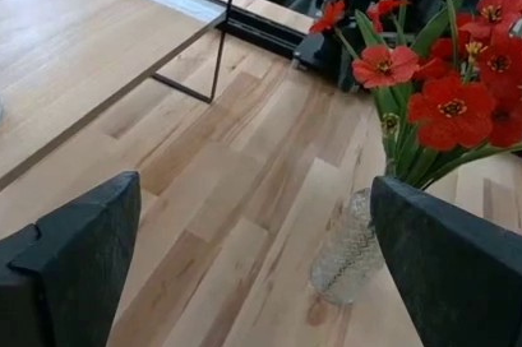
How much should the claw move across and up or down to aim at the stem seen at x=453, y=21? 13.4 centimeters right / 2.8 centimeters up
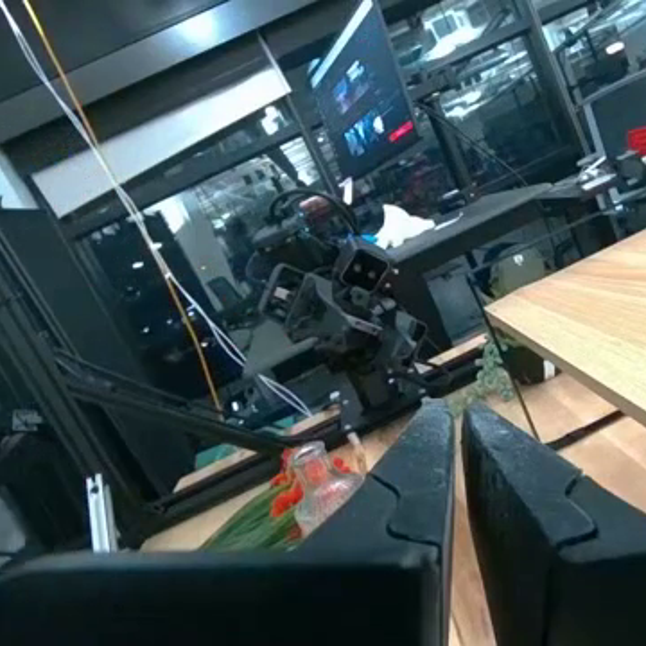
How much should the claw move across and up or down to aim at the bottle? 7.0 centimeters left / 20.4 centimeters down
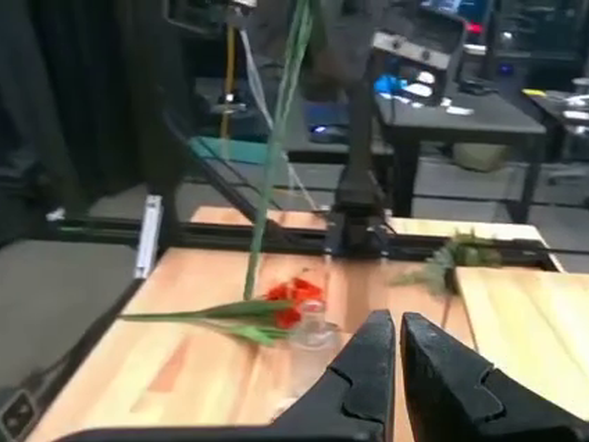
How much should the claw move across and up or down to aim at the bottle seen at x=316, y=334? 6.4 centimeters left / 22.3 centimeters down
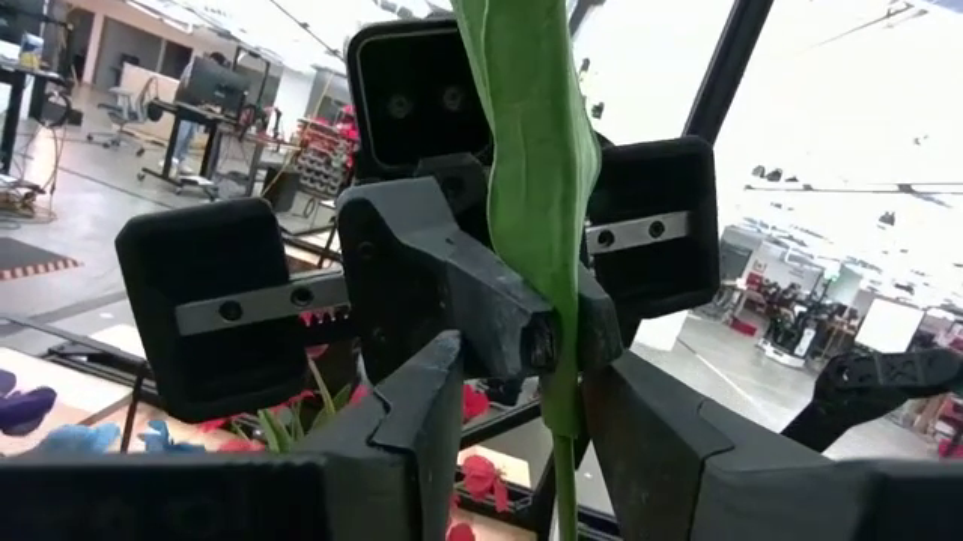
How much should the claw move across and up or down to aim at the stem seen at x=563, y=451? 0.6 centimeters right / 1.4 centimeters down
